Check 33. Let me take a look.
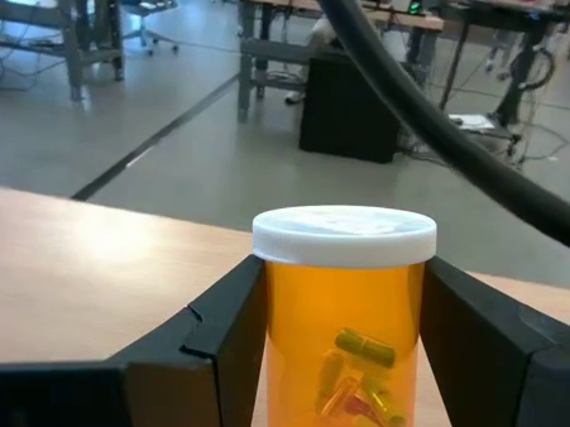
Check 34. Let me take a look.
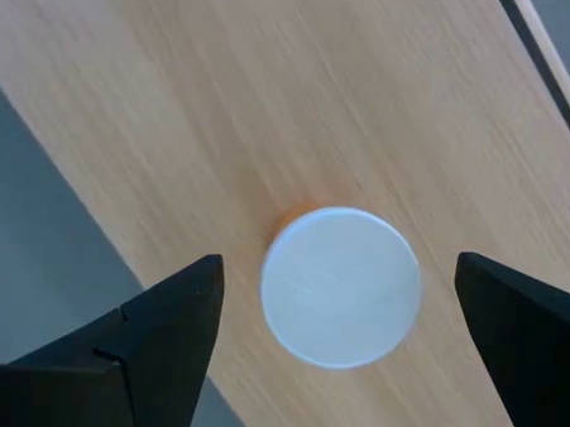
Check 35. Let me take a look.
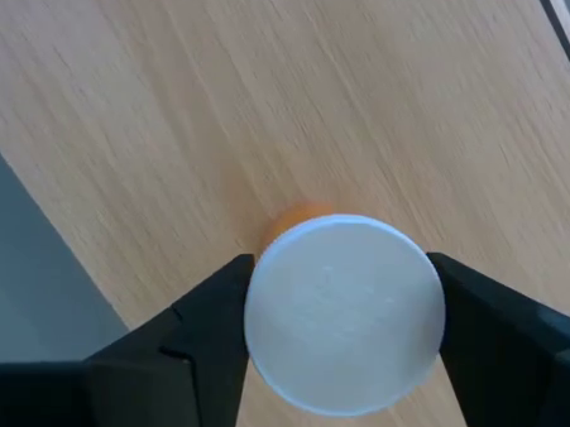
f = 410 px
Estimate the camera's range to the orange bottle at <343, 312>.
9 cm
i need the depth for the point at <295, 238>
9 cm
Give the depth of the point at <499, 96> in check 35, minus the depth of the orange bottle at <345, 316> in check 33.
6 cm
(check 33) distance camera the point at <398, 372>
9 cm
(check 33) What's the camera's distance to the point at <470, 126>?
273 cm
